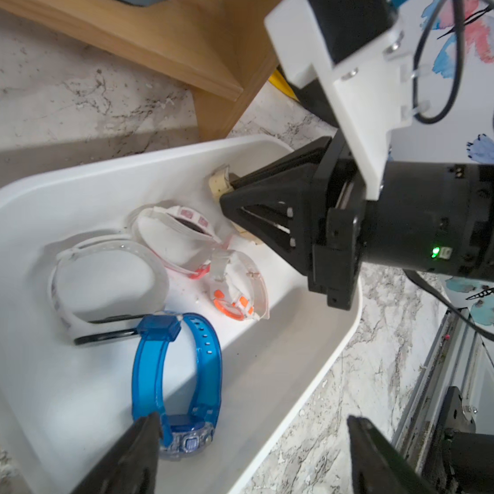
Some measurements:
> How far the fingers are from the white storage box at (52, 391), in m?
About 0.123 m from the white storage box at (52, 391).
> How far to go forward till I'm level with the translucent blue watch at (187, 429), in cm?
4.5 cm forward.
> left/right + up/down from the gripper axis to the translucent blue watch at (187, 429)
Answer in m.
The sideways and vertical offset from the gripper's axis to the translucent blue watch at (187, 429) is 0.035 m left and 0.063 m down.
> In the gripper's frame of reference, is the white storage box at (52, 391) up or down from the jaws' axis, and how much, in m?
In gripper coordinates, the vertical correction needed to align with the white storage box at (52, 391) is 0.039 m down.
